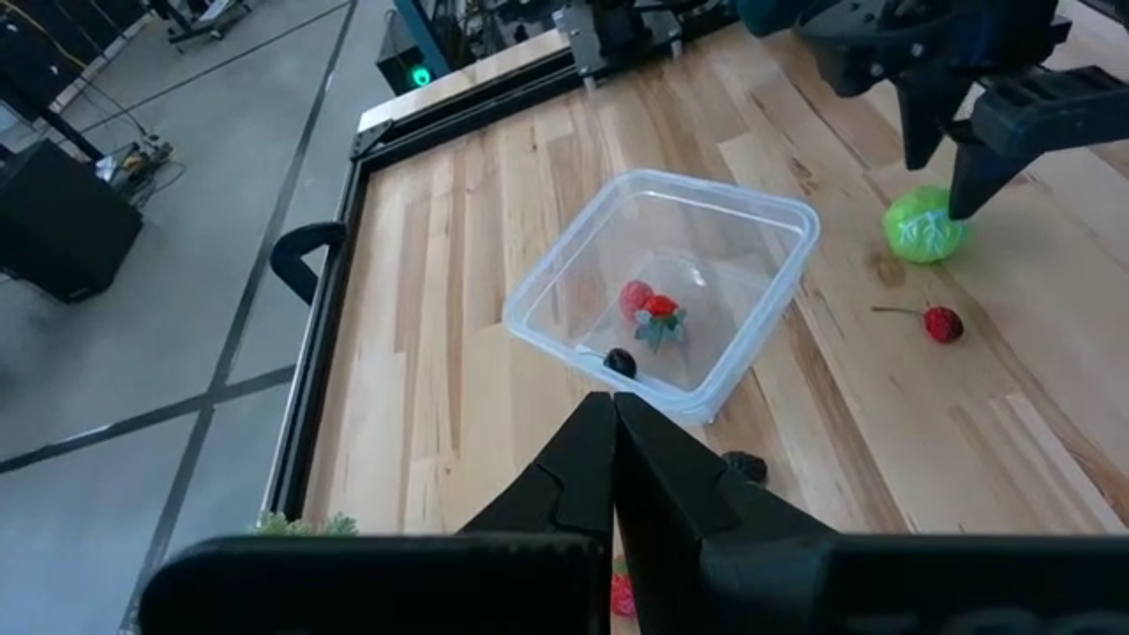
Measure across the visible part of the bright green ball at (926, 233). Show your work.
Real size ~ 4.6 cm
Endpoints: (906, 195), (940, 258)
Size in pixels = sqrt((940 - 906)**2 + (258 - 195)**2) = 72 px
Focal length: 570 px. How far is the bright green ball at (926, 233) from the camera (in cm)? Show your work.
Depth = focal length * real size / size in pixels = 570 * 4.6 / 72 = 36.4 cm
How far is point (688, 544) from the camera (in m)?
0.062
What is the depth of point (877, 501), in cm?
30.6
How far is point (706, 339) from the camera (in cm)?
40.8
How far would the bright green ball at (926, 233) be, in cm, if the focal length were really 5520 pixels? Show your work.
Depth = focal length * real size / size in pixels = 5520 * 4.6 / 72 = 352.7 cm
